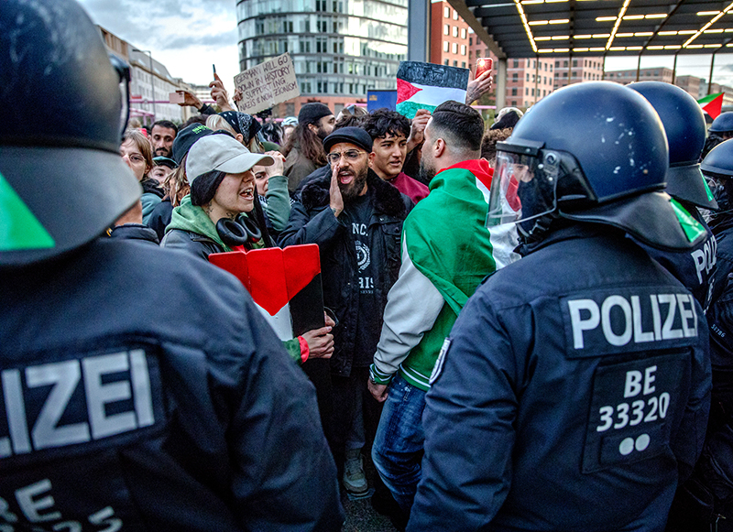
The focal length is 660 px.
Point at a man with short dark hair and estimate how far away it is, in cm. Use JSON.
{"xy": [434, 288], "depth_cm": 193.7}
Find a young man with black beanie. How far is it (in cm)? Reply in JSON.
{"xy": [350, 284], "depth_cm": 249.1}
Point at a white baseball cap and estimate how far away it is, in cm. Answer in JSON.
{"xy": [222, 157], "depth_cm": 206.2}
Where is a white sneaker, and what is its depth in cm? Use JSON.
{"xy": [355, 473], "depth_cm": 253.8}
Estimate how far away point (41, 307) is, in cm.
98.4
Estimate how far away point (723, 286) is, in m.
1.967
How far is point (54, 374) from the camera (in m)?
0.986
